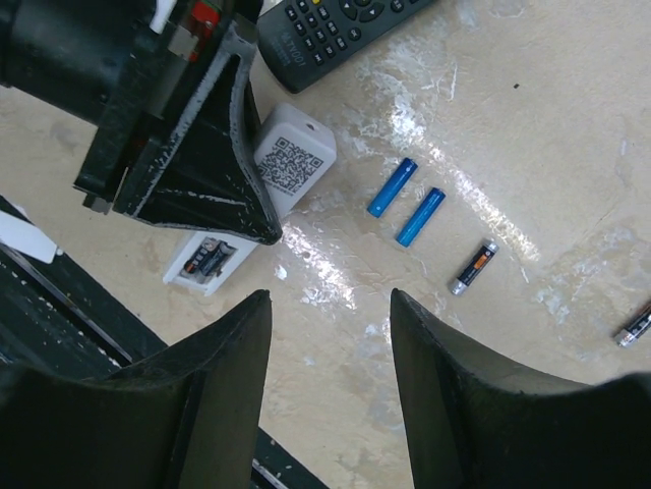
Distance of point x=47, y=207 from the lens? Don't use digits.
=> Twenty-nine centimetres
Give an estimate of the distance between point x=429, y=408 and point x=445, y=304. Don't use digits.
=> Twenty centimetres
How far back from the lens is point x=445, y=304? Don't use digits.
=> Twenty-eight centimetres
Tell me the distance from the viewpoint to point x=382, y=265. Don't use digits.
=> Twenty-eight centimetres
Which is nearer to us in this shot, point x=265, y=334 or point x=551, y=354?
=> Point x=265, y=334
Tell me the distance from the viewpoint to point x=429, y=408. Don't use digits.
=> Nine centimetres
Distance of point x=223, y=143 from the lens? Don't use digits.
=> Seventeen centimetres
